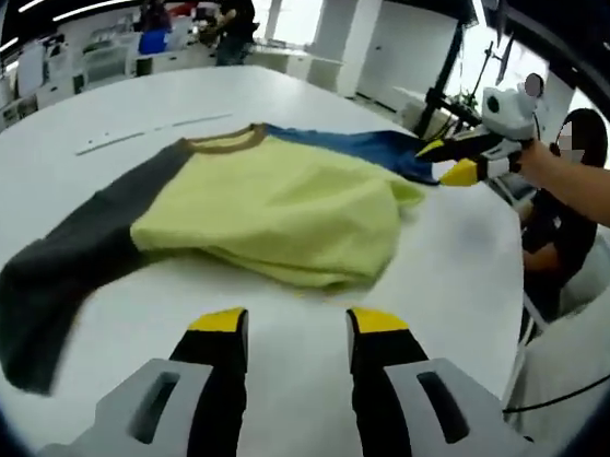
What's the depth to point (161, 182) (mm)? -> I'd say 209mm.
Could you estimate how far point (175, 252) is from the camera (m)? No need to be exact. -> Its depth is about 0.16m.
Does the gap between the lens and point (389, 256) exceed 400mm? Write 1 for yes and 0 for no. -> 0
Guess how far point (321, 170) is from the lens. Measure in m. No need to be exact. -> Point (321, 170) sits about 0.22m away.
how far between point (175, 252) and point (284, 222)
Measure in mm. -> My estimate is 91mm.
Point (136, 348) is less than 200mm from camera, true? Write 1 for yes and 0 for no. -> 1
